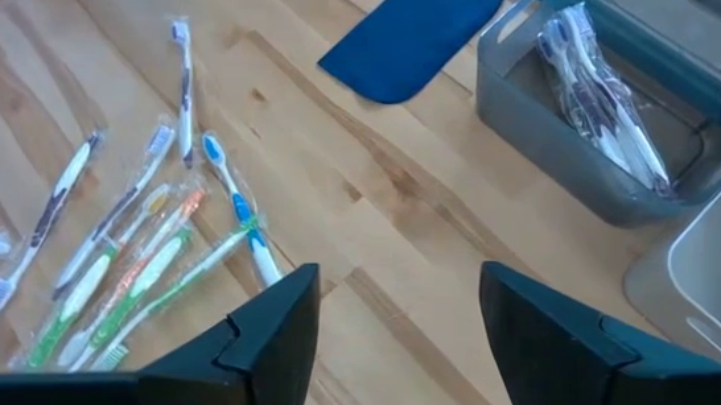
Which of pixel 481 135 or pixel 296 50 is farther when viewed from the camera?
pixel 296 50

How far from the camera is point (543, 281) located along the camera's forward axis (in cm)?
34.3

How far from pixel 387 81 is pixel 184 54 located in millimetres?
215

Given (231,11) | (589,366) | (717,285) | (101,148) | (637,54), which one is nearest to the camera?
(589,366)

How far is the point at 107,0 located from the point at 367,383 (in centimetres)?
50.6

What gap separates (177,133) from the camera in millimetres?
427

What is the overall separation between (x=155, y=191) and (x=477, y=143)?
30.2 cm

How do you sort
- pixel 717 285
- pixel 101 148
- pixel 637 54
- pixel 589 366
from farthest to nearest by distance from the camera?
pixel 101 148
pixel 637 54
pixel 717 285
pixel 589 366

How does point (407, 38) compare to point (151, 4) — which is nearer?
point (407, 38)

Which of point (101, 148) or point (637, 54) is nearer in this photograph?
point (637, 54)

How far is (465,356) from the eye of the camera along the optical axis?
33.1 cm

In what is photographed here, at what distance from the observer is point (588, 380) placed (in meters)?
0.07

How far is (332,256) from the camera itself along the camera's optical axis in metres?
0.37

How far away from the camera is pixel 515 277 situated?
9.5cm

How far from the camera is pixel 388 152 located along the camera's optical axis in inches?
15.65

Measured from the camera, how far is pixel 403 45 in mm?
432

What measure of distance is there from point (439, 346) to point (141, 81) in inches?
15.60

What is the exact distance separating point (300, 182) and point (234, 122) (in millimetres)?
97

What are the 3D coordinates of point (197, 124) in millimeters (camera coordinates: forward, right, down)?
(429, -161, -77)

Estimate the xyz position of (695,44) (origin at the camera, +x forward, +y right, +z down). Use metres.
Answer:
(1.329, 1.052, -0.497)

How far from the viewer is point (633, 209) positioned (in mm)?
315

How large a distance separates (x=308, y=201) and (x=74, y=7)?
379 mm

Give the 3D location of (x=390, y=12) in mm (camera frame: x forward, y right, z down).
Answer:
(448, 31, -197)
